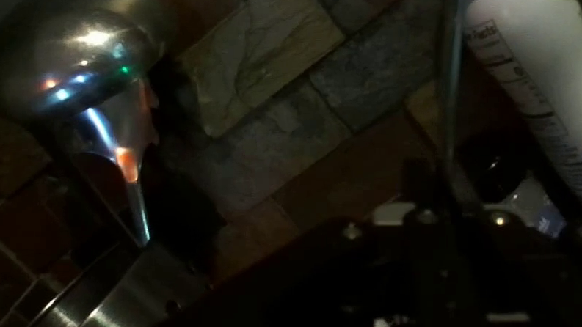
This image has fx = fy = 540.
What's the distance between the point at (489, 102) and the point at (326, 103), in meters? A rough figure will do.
0.09 m
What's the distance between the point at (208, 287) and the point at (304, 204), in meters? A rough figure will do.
0.07 m
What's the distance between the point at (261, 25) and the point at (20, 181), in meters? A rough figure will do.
0.18 m
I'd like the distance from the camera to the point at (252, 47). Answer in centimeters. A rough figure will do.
30 cm
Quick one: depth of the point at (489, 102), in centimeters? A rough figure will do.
29 cm
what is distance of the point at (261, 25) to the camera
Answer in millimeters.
291 mm
